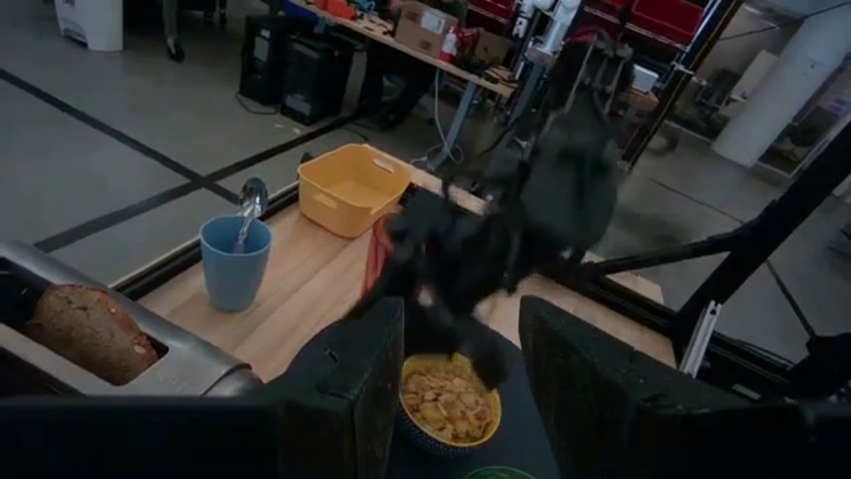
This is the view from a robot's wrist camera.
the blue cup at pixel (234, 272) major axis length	4.6 inches
